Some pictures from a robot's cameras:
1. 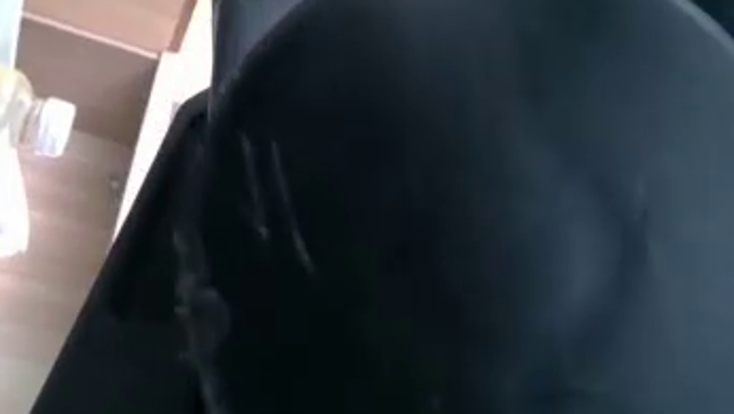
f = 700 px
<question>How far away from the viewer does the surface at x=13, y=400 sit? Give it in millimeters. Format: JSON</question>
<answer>{"result_mm": 585}</answer>
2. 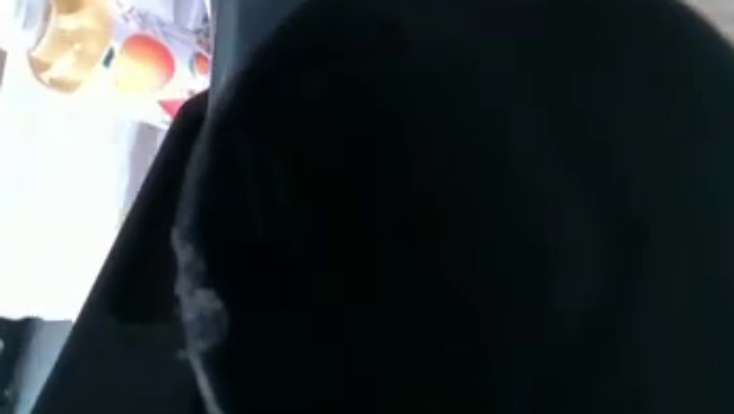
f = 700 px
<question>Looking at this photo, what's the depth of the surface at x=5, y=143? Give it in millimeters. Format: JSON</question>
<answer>{"result_mm": 474}</answer>
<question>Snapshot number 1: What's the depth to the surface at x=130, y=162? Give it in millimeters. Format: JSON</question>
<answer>{"result_mm": 891}</answer>
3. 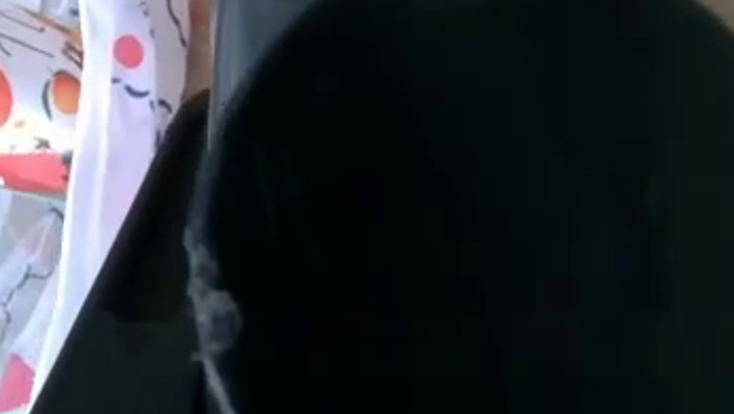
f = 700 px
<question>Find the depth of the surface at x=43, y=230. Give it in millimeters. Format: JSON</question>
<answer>{"result_mm": 273}</answer>
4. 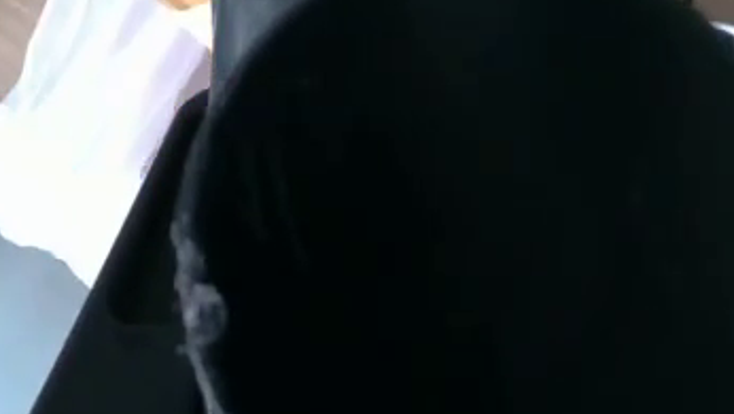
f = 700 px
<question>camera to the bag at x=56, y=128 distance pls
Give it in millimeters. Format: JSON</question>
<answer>{"result_mm": 408}</answer>
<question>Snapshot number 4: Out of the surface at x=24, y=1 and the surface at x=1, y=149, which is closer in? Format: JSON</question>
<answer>{"result": "surface at x=1, y=149"}</answer>
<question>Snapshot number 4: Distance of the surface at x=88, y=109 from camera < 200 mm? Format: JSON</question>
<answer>{"result": false}</answer>
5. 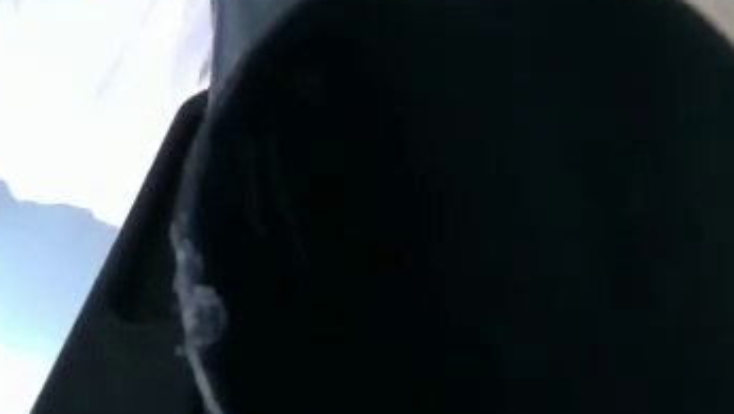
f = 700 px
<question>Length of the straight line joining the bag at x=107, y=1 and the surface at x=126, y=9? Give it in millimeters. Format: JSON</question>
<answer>{"result_mm": 11}</answer>
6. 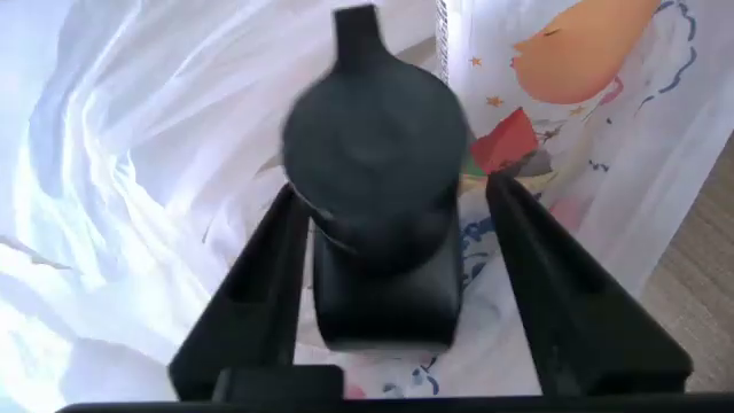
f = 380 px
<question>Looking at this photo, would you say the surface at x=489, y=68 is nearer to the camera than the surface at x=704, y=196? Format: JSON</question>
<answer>{"result": true}</answer>
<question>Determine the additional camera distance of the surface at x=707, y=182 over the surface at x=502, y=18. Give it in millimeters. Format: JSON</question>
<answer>{"result_mm": 66}</answer>
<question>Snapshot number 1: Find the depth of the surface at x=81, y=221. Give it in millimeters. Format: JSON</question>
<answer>{"result_mm": 777}</answer>
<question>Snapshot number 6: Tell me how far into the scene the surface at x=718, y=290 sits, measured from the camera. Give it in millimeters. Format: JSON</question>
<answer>{"result_mm": 148}</answer>
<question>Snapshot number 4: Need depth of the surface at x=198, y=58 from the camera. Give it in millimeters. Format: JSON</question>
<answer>{"result_mm": 453}</answer>
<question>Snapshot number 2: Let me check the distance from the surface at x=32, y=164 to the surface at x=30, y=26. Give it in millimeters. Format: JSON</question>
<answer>{"result_mm": 160}</answer>
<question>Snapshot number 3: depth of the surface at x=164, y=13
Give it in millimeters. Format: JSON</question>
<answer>{"result_mm": 255}</answer>
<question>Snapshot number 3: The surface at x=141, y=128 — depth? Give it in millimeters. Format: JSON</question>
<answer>{"result_mm": 242}</answer>
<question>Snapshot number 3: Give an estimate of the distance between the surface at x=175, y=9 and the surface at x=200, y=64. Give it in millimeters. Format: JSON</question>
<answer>{"result_mm": 24}</answer>
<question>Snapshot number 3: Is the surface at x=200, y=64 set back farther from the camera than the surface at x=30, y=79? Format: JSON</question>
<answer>{"result": true}</answer>
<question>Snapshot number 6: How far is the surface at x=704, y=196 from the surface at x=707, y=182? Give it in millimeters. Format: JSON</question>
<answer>{"result_mm": 7}</answer>
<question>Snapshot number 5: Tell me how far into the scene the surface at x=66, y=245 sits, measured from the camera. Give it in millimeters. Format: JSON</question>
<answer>{"result_mm": 1329}</answer>
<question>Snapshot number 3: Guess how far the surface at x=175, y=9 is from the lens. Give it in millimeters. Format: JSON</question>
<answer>{"result_mm": 261}</answer>
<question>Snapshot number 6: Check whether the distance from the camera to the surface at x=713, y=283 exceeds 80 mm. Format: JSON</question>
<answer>{"result": true}</answer>
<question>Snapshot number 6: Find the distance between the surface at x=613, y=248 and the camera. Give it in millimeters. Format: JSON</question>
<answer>{"result_mm": 162}</answer>
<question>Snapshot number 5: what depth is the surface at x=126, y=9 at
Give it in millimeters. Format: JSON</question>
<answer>{"result_mm": 310}</answer>
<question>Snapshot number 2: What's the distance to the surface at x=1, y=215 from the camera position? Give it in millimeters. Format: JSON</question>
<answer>{"result_mm": 461}</answer>
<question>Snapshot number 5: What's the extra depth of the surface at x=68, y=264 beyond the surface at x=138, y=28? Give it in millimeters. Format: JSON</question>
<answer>{"result_mm": 997}</answer>
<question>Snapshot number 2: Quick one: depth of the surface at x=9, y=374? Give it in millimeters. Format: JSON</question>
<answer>{"result_mm": 1775}</answer>
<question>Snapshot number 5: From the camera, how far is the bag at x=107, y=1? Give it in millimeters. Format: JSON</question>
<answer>{"result_mm": 301}</answer>
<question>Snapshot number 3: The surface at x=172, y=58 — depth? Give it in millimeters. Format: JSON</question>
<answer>{"result_mm": 260}</answer>
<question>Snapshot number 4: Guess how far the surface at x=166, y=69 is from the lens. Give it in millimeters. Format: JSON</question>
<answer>{"result_mm": 448}</answer>
